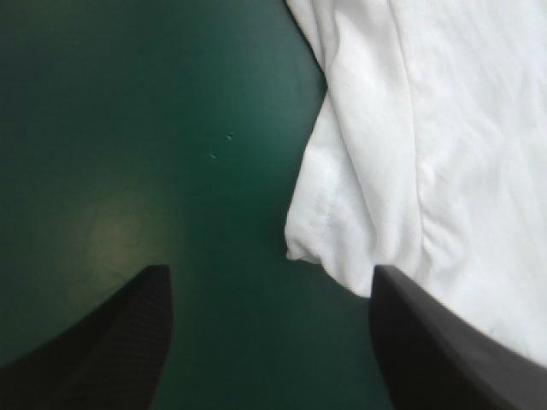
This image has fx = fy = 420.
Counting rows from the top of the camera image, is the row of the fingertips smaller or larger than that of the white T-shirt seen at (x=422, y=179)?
larger
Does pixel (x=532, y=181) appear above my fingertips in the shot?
yes
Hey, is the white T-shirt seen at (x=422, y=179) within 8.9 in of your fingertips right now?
yes
